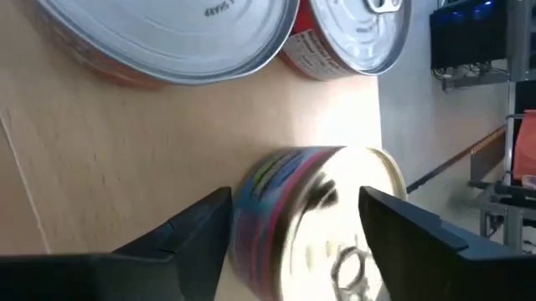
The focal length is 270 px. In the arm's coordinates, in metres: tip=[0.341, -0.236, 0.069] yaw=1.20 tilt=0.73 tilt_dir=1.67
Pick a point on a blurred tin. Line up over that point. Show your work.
Blurred tin: pixel (314, 213)
Where the gripper would land: (299, 197)
Gap right in the picture: about -0.002 m
Gap up in the picture: about -0.004 m
Picture right, in the arm's axes = (cos(yaw), sin(yaw)) = (cos(1.20), sin(1.20)) = (0.362, 0.932)
Picture up, in the arm's axes = (-sin(yaw), cos(yaw)) = (-0.932, 0.362)
Move = gap right * picture right + gap up * picture up = -0.002 * (0.362, 0.932) + (-0.004) * (-0.932, 0.362) = (0.003, -0.003) m
Goal = tip + move = (0.341, -0.236) + (0.003, -0.003) = (0.344, -0.239) m
Distance to move = sqrt(0.003^2 + (-0.003)^2) = 0.004 m
Lined up already (within 0.02 m)? 0.004 < 0.02, so yes
